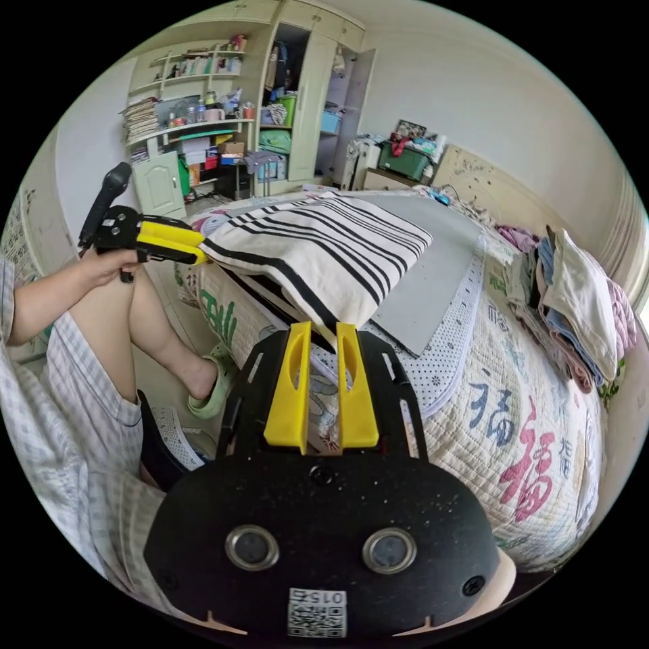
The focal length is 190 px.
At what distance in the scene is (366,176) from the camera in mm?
1762

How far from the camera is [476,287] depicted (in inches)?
15.48

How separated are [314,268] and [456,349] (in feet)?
0.77

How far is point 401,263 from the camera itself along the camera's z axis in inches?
11.04

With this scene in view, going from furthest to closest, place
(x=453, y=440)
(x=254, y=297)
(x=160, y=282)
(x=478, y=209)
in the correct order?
(x=478, y=209) → (x=160, y=282) → (x=254, y=297) → (x=453, y=440)

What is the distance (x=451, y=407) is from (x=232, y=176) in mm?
2495

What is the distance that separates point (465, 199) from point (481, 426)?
8.305 feet

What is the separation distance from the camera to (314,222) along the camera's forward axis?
29.6 centimetres

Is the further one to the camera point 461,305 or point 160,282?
point 160,282

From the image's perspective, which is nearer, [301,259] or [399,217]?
[301,259]

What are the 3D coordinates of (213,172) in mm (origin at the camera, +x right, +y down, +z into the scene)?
(-1412, -1990, 1708)

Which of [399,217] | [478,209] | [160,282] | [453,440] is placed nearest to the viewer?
[453,440]

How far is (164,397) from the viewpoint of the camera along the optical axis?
60.8cm

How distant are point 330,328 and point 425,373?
13.0cm

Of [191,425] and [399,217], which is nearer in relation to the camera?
[399,217]

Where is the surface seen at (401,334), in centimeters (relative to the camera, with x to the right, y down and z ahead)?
(9.9, 0.8, 23.3)

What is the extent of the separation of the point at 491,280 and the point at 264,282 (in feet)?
2.19

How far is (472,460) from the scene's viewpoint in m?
0.17

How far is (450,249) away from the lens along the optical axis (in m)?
0.50

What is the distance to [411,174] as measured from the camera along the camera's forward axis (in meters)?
1.65

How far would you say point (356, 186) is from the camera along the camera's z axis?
199.3 cm

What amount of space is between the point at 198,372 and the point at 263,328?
1.537 feet

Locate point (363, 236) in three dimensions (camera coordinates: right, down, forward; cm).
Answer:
(7.0, -16.2, 31.2)
